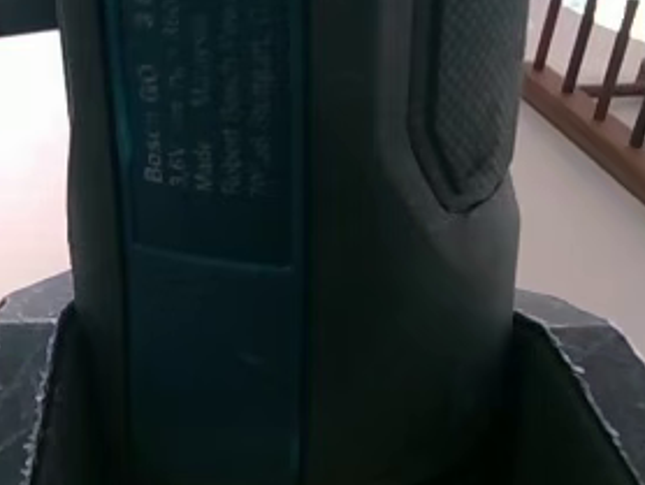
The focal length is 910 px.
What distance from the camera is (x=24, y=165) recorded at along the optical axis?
0.509m

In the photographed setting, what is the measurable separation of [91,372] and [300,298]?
2.3 cm

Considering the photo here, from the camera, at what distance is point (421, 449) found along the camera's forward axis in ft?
0.248

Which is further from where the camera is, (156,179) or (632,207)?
(632,207)

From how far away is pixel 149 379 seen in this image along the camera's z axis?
73 mm

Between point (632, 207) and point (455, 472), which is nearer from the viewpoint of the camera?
point (455, 472)

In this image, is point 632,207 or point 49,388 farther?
point 632,207

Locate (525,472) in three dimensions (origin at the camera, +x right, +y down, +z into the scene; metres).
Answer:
(0.017, 0.019, 0.082)

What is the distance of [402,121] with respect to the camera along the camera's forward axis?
62mm

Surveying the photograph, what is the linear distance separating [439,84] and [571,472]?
32mm

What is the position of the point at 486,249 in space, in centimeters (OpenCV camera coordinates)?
(1.2, 0.0, 7.1)

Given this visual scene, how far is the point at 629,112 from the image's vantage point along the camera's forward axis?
26.13 inches

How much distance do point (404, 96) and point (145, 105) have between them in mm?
18

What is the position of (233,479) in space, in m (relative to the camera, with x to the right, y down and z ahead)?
(-0.007, 0.019, 0.074)

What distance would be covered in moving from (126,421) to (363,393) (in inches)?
0.81

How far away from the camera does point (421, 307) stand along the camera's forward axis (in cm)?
6.9

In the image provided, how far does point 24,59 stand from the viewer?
25.11 inches

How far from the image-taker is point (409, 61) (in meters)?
0.061

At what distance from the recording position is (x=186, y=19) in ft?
0.197

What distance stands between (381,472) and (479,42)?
0.034 meters
